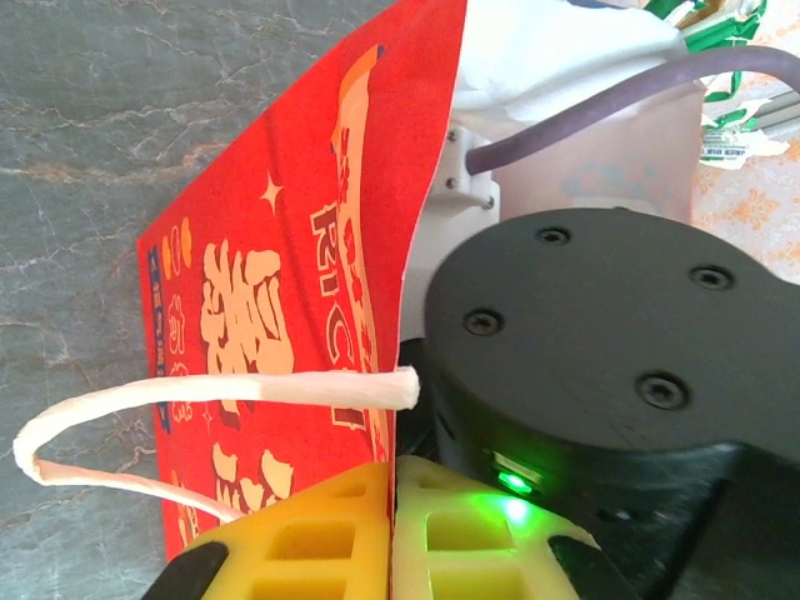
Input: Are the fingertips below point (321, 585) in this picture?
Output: no
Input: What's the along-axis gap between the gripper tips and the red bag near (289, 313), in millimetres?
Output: 54mm
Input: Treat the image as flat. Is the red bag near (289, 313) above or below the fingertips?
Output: above
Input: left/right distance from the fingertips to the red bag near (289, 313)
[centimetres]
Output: left: 3.1cm
